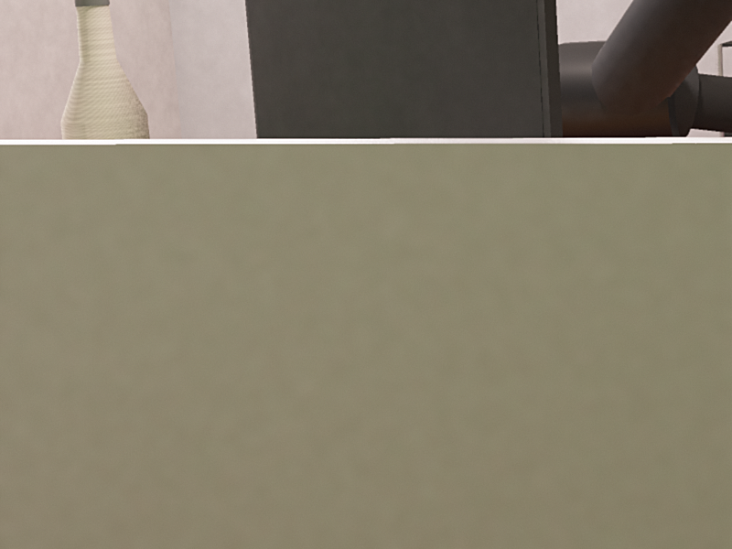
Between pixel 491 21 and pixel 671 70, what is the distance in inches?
20.90

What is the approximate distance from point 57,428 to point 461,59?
0.367 m

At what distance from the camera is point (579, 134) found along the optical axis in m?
1.626

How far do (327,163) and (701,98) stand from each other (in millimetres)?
801

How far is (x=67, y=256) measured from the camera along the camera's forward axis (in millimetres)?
1038

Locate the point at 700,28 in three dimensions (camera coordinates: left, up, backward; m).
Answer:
(-0.295, 0.216, -1.400)

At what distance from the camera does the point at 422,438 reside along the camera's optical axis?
0.918 meters

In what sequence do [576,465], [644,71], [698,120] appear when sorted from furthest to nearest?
[698,120]
[644,71]
[576,465]

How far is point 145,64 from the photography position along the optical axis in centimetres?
482.4

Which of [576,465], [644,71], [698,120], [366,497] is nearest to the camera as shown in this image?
[576,465]

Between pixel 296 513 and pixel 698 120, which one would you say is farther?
pixel 698 120

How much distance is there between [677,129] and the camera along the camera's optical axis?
5.310ft

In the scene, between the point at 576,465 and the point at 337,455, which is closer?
the point at 576,465

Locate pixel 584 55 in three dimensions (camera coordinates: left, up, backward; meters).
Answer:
(-0.221, 0.222, -1.611)

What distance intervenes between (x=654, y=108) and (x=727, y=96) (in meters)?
0.095

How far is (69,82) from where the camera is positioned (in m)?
4.509

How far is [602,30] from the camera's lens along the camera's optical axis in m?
4.288

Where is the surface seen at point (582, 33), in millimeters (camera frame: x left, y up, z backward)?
(-587, 654, -4316)

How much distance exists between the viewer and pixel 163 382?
39.98 inches

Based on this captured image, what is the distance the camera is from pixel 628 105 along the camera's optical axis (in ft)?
5.156

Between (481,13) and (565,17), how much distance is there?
3.393 m

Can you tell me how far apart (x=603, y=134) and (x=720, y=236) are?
83.1cm
